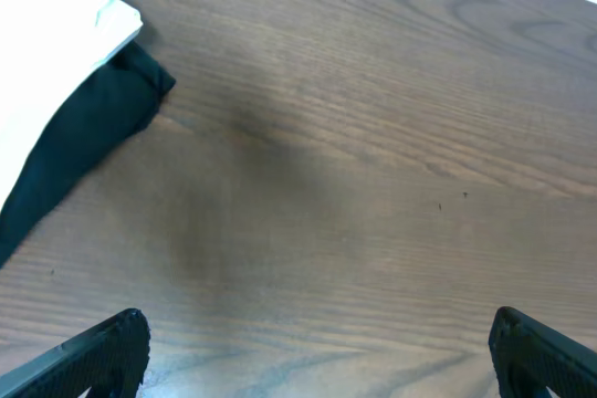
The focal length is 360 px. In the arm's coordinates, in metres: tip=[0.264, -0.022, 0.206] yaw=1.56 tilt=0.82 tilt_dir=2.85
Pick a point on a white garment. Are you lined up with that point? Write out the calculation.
White garment: at (37, 43)
Spot straight below the gripper: (233, 321)
Offset right in the picture ~ -0.150 m
Offset up in the picture ~ 0.170 m
Picture right, in the arm's axes = (cos(yaw), sin(yaw)) = (cos(1.56), sin(1.56)) = (0.011, 1.000)
Picture up, in the arm's axes = (-sin(yaw), cos(yaw)) = (-1.000, 0.011)
Move = offset right * picture right + offset up * picture up = -0.150 * (0.011, 1.000) + 0.170 * (-1.000, 0.011) = (-0.172, -0.148) m
New position = tip + move = (0.264, -0.022) + (-0.172, -0.148) = (0.092, -0.170) m
Length of the move = sqrt((-0.172)**2 + (-0.148)**2) = 0.227 m
Lined up (within 0.02 m)? 0.227 >= 0.02, so no
